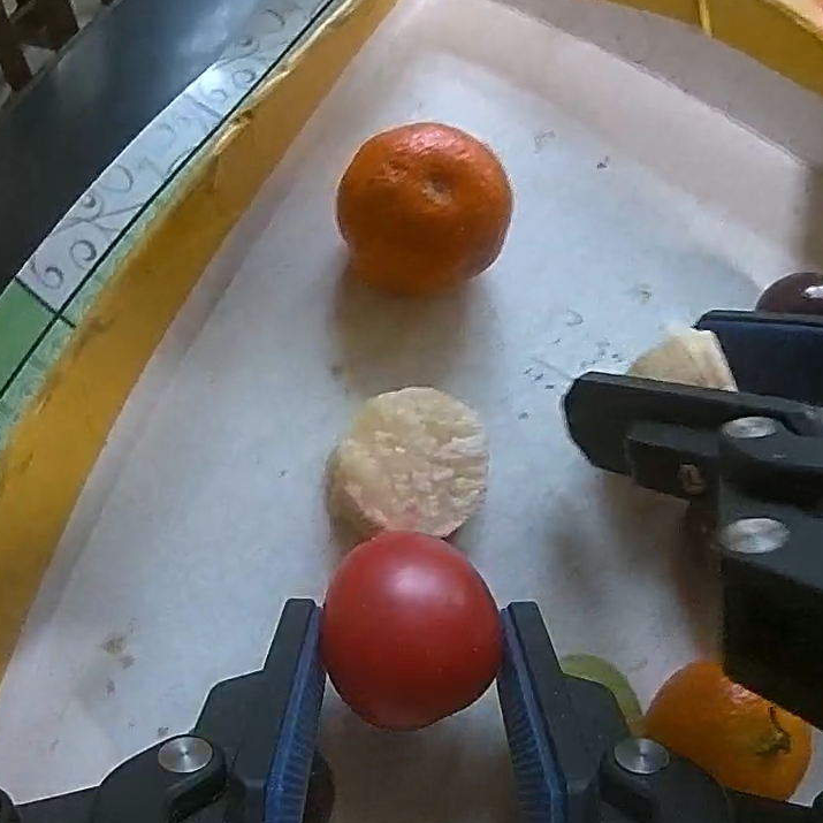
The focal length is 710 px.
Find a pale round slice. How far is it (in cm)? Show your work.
Pixel: (408, 462)
Endpoints: (326, 469), (488, 458)
Span in pixels = √((488 - 326)² + (469 - 458)²) = 162 px
Real span ≈ 3.1 cm
Depth = focal length · real span / span in pixels = 710 · 3.1 / 162 = 13.6 cm
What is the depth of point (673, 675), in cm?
12.7
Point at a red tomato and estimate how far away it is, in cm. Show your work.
Pixel: (411, 661)
Endpoints: (363, 542), (450, 715)
Span in pixels = √((450 - 363)² + (715 - 542)²) = 194 px
Real span ≈ 3.1 cm
Depth = focal length · real span / span in pixels = 710 · 3.1 / 194 = 11.3 cm
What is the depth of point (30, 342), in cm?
13.6
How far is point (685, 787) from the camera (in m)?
0.07
